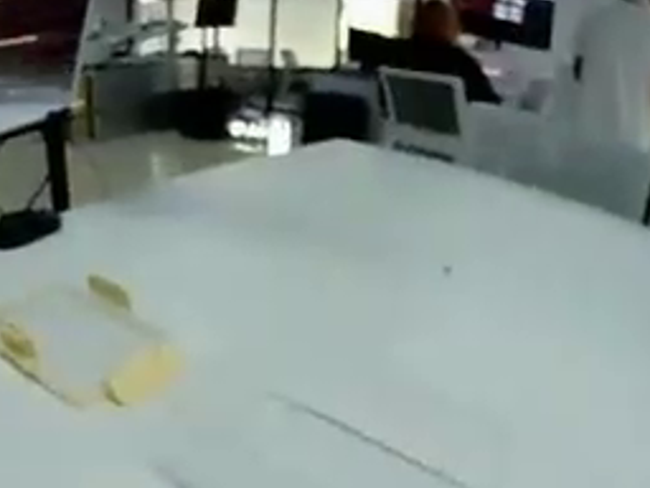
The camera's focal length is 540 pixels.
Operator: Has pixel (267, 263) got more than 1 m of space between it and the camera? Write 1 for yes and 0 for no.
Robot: 0
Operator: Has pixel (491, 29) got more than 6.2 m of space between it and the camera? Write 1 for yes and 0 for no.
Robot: 0
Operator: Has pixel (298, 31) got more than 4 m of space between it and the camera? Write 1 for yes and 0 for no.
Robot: 1
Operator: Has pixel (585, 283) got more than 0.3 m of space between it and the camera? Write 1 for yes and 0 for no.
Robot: 1
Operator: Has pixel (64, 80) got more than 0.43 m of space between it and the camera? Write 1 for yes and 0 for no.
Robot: 1
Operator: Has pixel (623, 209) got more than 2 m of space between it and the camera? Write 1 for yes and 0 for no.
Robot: 0
